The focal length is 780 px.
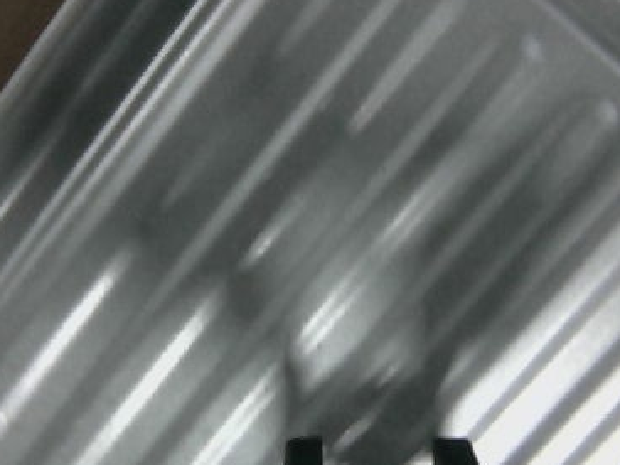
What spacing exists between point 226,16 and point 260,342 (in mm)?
66

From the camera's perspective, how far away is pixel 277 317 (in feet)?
0.531

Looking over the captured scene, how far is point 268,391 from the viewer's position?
165 mm

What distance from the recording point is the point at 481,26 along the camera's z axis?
0.148 m

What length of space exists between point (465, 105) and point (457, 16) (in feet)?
0.056

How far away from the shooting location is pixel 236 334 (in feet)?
0.534

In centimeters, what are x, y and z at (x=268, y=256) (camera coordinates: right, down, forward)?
(-0.8, 0.5, 15.9)

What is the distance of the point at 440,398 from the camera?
0.164 meters

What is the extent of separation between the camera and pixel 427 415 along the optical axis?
0.541 ft

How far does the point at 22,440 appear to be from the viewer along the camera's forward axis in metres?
0.170

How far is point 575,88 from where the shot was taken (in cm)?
14.9

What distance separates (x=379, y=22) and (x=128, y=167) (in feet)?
0.187

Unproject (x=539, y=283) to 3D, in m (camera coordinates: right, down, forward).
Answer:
(0.046, 0.010, 0.158)

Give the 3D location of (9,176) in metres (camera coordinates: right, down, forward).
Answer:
(-0.060, -0.011, 0.158)

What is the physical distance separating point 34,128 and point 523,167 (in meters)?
0.097

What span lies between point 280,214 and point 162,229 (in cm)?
2.4

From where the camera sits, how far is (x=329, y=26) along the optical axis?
14.9 centimetres

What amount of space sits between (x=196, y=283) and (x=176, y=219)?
0.045 feet
